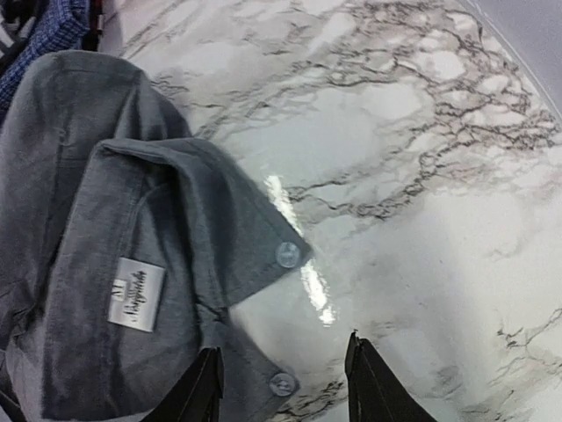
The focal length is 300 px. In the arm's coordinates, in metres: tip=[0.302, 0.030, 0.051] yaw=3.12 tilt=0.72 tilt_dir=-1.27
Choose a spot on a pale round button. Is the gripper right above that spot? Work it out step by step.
Pale round button: pixel (282, 384)
Where the gripper would land: (301, 337)
Gap right in the image ≈ -0.009 m
Gap up in the image ≈ -0.025 m
Image right, in the arm's axes = (cos(yaw), sin(yaw)) = (cos(3.12), sin(3.12)) = (-1.000, 0.022)
Image up, in the arm's axes = (-sin(yaw), cos(yaw)) = (-0.022, -1.000)
Move = gap right × image right + gap up × image up = -0.009 × (-1.000, 0.022) + (-0.025) × (-0.022, -1.000) = (0.010, 0.025) m
New position = tip + move = (0.302, 0.030) + (0.010, 0.025) = (0.312, 0.055) m
Length of the move = √(0.010² + 0.025²) = 0.027 m
Lined up (within 0.02 m)? 0.027 ≥ 0.02, so no
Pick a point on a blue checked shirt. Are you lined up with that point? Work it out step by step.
Blue checked shirt: pixel (63, 25)
Where the gripper would land: (301, 337)
Gap right in the image ≈ -0.164 m
Gap up in the image ≈ 0.205 m
Image right, in the arm's axes = (cos(yaw), sin(yaw)) = (cos(3.12), sin(3.12)) = (-1.000, 0.022)
Image up, in the arm's axes = (-sin(yaw), cos(yaw)) = (-0.022, -1.000)
Move = gap right × image right + gap up × image up = -0.164 × (-1.000, 0.022) + 0.205 × (-0.022, -1.000) = (0.159, -0.209) m
New position = tip + move = (0.302, 0.030) + (0.159, -0.209) = (0.461, -0.179) m
Length of the move = √(0.159² + (-0.209)²) = 0.263 m
Lined up (within 0.02 m)? 0.263 ≥ 0.02, so no
